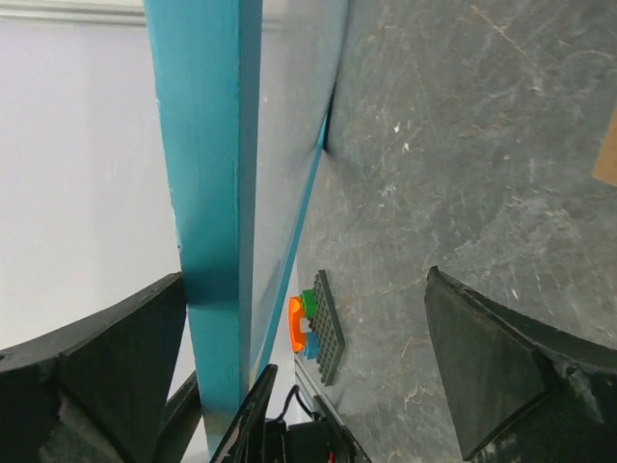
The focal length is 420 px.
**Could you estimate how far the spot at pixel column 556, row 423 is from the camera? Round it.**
About 7 cm.

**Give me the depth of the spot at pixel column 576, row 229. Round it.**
About 19 cm.

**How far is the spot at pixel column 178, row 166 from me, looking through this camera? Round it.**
About 11 cm.

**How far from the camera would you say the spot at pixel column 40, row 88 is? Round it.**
About 81 cm.

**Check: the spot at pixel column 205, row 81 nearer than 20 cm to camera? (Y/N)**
Y.

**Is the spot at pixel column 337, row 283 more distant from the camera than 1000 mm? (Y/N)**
N.

